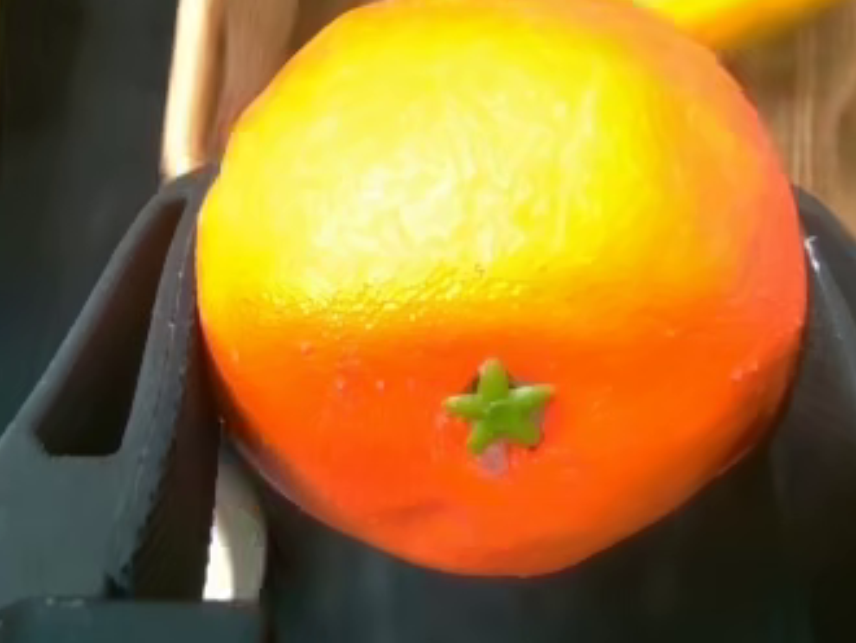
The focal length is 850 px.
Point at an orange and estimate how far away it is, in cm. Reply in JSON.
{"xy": [504, 255], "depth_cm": 8.4}
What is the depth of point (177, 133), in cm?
18.2
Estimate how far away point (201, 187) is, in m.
0.119
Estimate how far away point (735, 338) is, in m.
0.092
